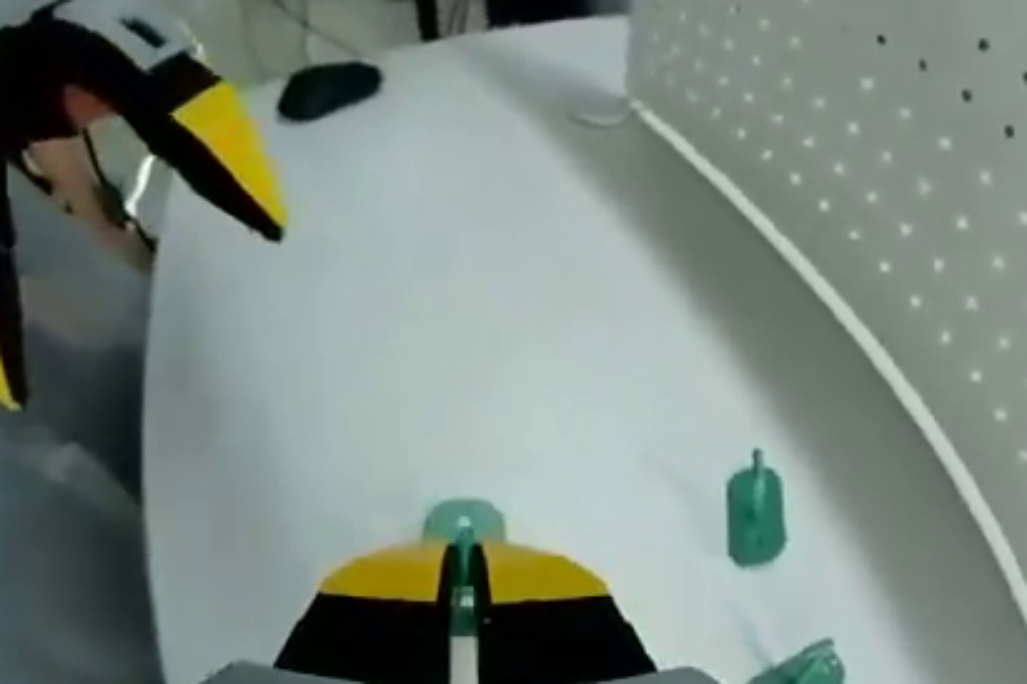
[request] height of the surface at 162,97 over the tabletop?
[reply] 16.4 centimeters
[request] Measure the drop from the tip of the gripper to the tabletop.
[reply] 7.9 centimeters
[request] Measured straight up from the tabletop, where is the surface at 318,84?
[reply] 2.9 centimeters
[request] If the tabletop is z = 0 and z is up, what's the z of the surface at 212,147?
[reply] 15.1 centimeters
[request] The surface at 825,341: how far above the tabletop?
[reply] 0.0 centimeters
